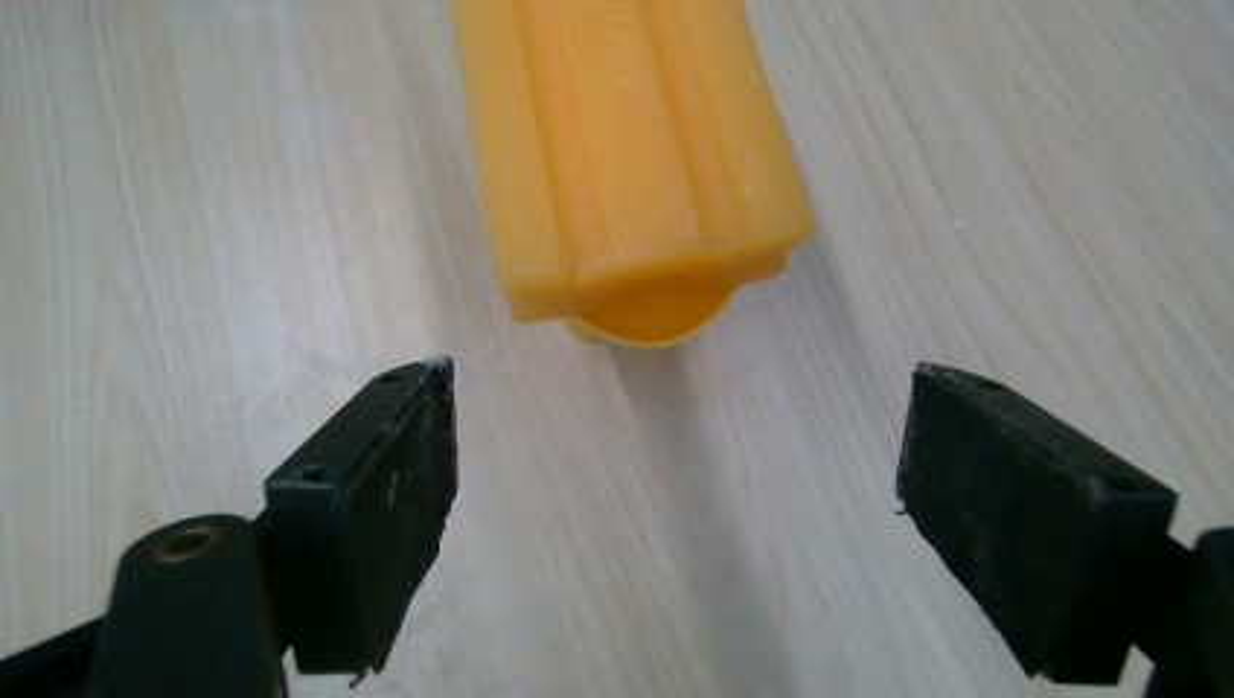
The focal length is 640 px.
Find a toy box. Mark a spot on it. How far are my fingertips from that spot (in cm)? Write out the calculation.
Where the fingertips would meet: pixel (666, 385), depth: about 11.2 cm
Toy box: pixel (630, 155), depth: about 14.2 cm
Forward = object depth - fingertip depth = 14.2 - 11.2 = 3.0 cm
Right of the fingertips: about -0.6 cm
Down from the fingertips: about -5.0 cm
Distance = sqrt(forward^2 + right^2 + down^2) = sqrt(3.0^2 + (-0.6)^2 + (-5.0)^2) = 5.9 cm
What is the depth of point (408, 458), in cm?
7.9
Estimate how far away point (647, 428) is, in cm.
21.3
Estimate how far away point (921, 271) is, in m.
0.231
